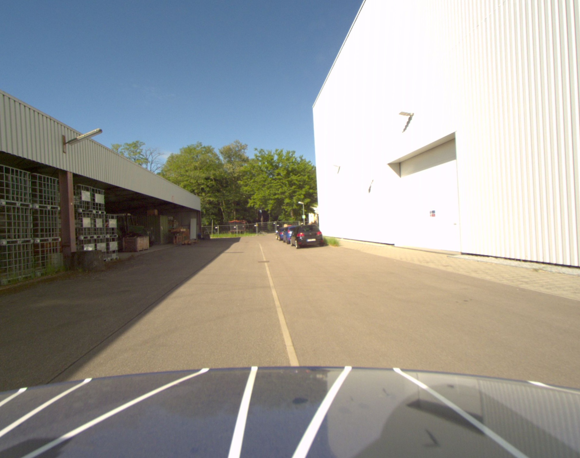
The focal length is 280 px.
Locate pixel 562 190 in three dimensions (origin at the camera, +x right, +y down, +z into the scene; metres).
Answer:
(6.15, -0.88, 7.26)

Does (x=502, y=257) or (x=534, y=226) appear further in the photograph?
(x=502, y=257)

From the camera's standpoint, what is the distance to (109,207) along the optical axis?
30936mm

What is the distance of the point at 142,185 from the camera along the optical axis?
54.8 feet

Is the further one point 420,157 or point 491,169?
point 420,157

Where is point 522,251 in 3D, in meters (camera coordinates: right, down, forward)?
(6.10, 0.60, 8.30)

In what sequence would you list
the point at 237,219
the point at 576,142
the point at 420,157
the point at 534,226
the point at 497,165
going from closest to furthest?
the point at 576,142
the point at 534,226
the point at 497,165
the point at 420,157
the point at 237,219

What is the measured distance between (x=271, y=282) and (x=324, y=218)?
2169 cm

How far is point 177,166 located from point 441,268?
42536 millimetres

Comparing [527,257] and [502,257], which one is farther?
[502,257]

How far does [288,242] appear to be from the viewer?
2249 centimetres

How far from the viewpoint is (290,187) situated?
4693 centimetres

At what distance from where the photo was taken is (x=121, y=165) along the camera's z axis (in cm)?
1400

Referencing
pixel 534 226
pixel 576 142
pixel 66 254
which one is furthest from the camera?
pixel 66 254

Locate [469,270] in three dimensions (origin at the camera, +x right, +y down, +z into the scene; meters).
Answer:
(4.92, 1.17, 8.53)

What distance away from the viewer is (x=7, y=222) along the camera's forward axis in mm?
7962

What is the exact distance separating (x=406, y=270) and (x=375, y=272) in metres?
0.88

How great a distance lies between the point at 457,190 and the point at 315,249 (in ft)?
26.2

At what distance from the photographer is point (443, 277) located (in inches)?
302

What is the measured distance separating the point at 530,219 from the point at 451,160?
4.48 m

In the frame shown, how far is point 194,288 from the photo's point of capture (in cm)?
729

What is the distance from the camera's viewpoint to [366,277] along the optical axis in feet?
27.1

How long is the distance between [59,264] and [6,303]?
422 centimetres
